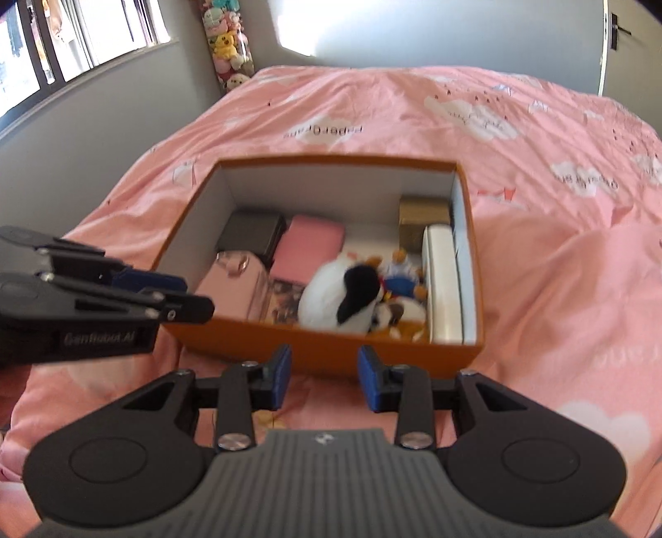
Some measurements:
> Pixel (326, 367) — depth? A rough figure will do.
28cm, roughly.
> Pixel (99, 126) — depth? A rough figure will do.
110cm, roughly.
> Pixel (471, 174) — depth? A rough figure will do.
45cm, roughly.
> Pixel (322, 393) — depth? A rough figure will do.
29cm, roughly.
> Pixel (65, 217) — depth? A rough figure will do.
106cm, roughly.
